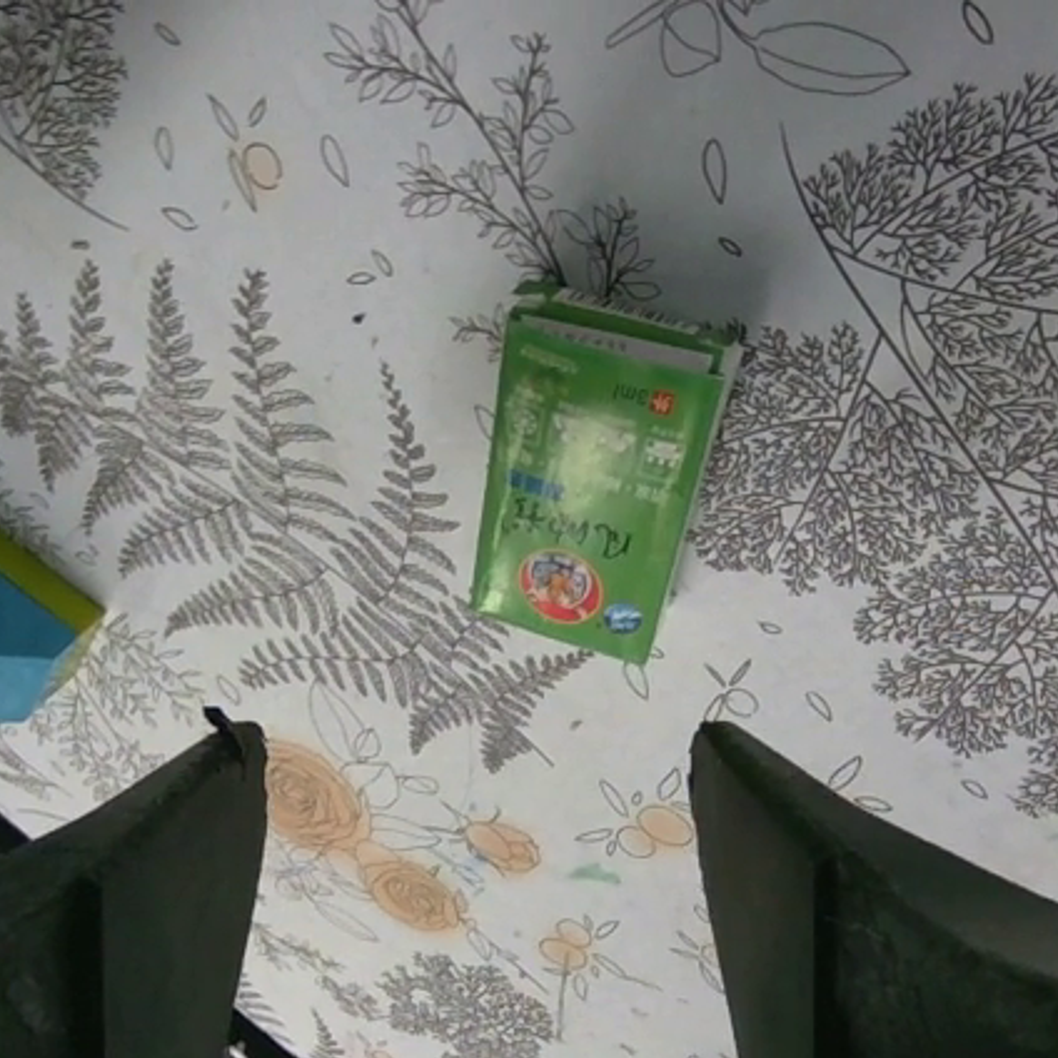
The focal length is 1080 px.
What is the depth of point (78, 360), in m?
0.222
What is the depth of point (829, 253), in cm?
15.8
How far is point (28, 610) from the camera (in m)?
0.256
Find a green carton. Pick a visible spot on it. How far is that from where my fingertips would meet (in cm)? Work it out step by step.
Where the fingertips would meet: at (478, 744), depth ≈ 14.9 cm
Green carton: at (617, 375), depth ≈ 16.2 cm
Forward = object depth − fingertip depth = 16.2 − 14.9 = 1.3 cm
Right of the fingertips ≈ 2.1 cm
Down from the fingertips ≈ -5.4 cm
Distance = √(forward² + right² + down²) = √(1.3² + 2.1² + (-5.4)²) = 5.9 cm
